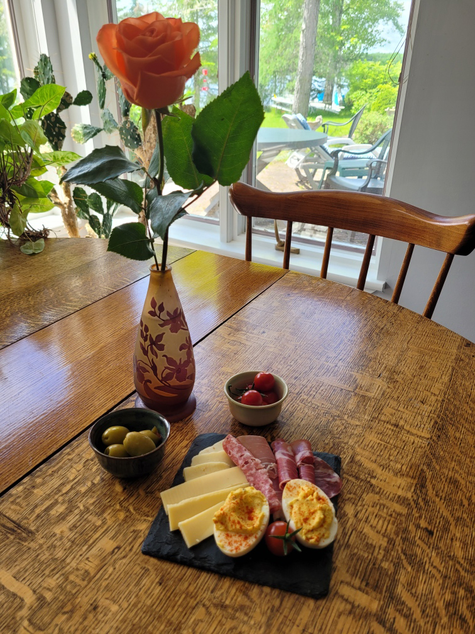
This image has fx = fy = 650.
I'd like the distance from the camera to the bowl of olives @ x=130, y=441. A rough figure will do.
roughly 54 centimeters
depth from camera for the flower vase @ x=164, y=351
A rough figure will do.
roughly 59 centimeters
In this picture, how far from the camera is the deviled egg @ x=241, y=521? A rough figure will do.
roughly 49 centimeters
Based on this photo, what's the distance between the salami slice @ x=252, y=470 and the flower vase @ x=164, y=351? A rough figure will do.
roughly 13 centimeters
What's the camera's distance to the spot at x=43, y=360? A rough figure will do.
roughly 72 centimeters
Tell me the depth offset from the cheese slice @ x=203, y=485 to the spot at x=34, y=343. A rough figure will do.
roughly 23 centimeters
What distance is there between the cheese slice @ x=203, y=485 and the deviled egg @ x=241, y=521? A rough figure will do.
roughly 6 centimeters
